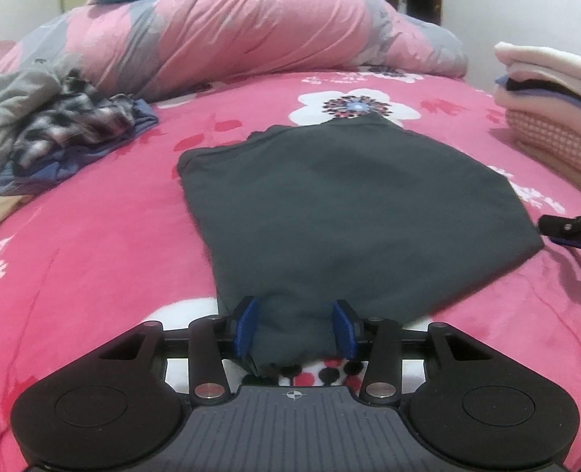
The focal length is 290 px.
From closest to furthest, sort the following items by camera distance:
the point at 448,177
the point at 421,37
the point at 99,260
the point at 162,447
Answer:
the point at 162,447 → the point at 99,260 → the point at 448,177 → the point at 421,37

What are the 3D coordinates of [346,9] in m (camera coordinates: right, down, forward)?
(0.138, -0.574, 0.560)

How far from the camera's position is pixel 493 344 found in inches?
5.02

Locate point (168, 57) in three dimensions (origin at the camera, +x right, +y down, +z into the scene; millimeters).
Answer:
(-264, -384, 498)

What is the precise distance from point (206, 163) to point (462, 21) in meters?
1.967

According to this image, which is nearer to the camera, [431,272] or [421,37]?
[431,272]

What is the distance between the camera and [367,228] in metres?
0.190

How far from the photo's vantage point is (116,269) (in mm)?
195

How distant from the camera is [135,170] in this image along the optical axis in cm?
33.4

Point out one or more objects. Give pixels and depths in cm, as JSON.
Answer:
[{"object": "pink floral bedspread", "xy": [101, 255], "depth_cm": 20.8}, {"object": "folded dark grey garment", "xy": [348, 216], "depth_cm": 20.0}]

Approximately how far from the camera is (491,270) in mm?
160

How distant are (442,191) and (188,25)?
0.589m

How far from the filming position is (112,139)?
1.310 ft

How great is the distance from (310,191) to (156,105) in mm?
536

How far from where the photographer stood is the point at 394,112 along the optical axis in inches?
17.84

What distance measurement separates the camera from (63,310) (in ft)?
0.529

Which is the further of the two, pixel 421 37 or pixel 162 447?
pixel 421 37

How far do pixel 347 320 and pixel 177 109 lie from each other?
568 millimetres
